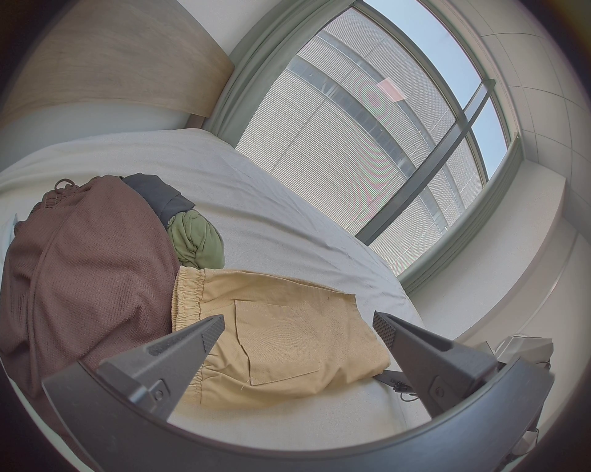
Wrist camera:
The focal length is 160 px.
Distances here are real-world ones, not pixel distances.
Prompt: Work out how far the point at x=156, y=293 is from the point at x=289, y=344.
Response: approximately 19.3 cm

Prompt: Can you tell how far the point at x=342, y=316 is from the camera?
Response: approximately 38.6 cm

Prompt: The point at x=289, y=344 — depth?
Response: approximately 21.1 cm

